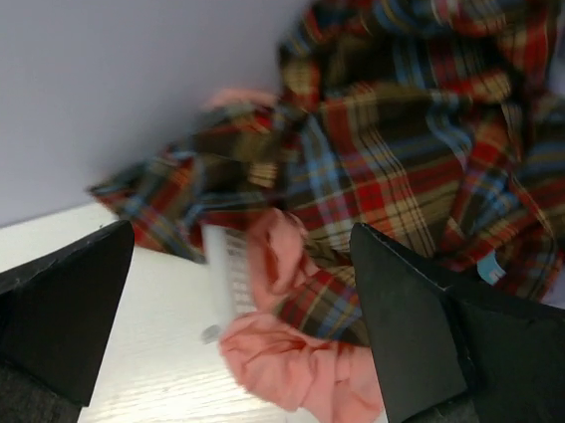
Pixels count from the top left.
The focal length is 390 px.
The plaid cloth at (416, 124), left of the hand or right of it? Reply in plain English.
The side of the gripper that the plaid cloth is on is the right.

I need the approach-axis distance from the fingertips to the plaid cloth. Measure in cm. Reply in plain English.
Only counting the approach direction, the plaid cloth is forward of the fingertip plane by 14.6 centimetres.

